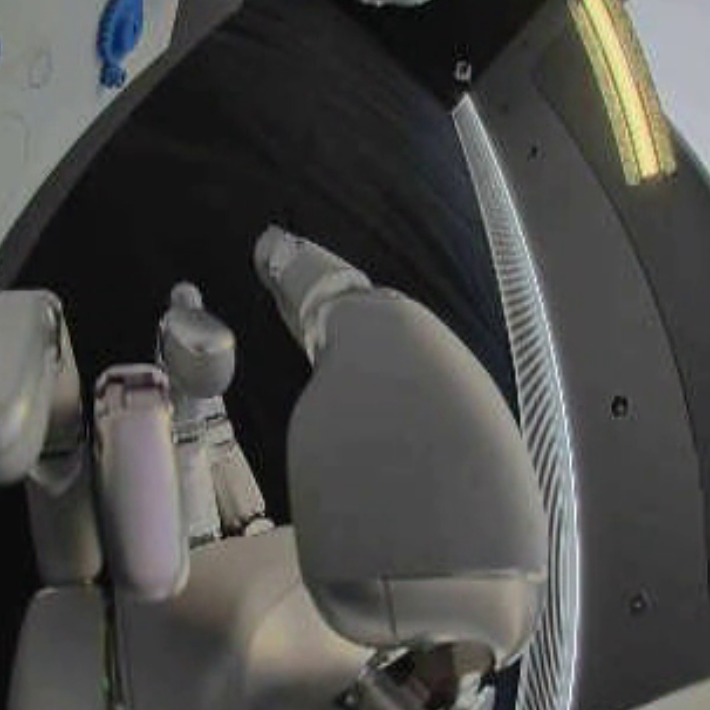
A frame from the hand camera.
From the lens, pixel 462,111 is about 2.388 m away.
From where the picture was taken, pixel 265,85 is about 0.955 m away.
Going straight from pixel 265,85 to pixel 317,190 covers 0.412 m.
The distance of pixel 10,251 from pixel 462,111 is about 3.009 m.
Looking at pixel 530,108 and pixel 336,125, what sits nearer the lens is pixel 336,125.
